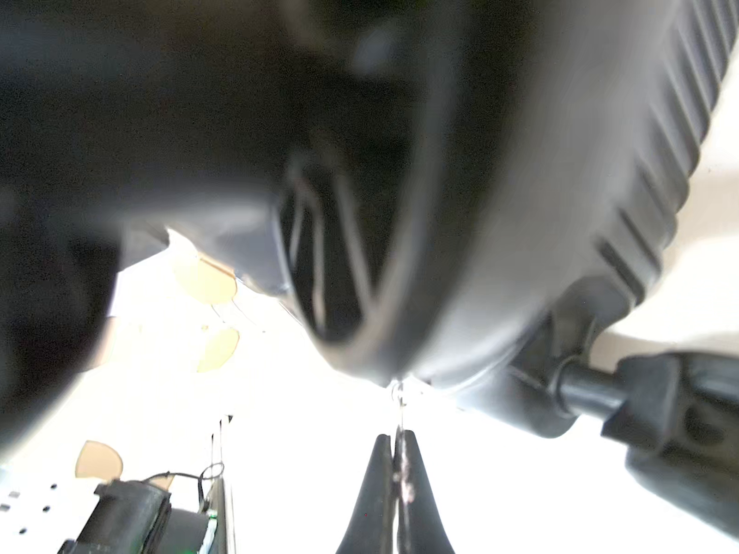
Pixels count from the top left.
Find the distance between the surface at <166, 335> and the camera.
702 millimetres
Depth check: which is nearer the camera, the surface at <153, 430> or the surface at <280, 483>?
the surface at <280, 483>
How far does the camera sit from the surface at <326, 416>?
346 millimetres
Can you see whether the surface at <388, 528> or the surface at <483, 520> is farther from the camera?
the surface at <483, 520>
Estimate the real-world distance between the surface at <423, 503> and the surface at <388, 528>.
9 millimetres
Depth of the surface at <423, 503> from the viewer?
69 millimetres
